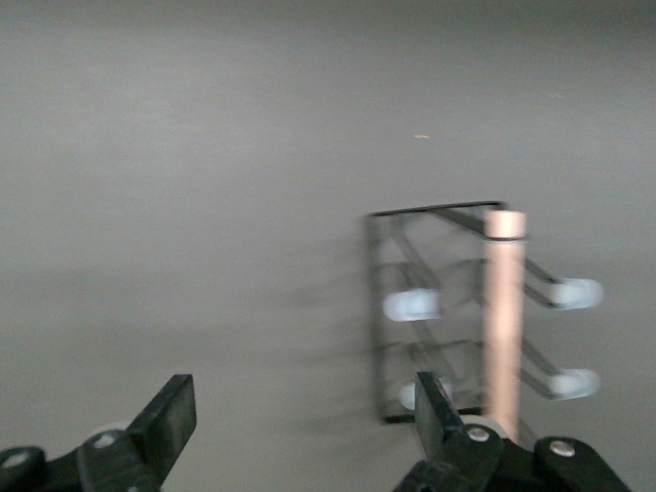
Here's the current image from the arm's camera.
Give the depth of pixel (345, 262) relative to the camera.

16.0 inches

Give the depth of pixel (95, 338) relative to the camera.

16.7 inches

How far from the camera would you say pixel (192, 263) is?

16.1 inches

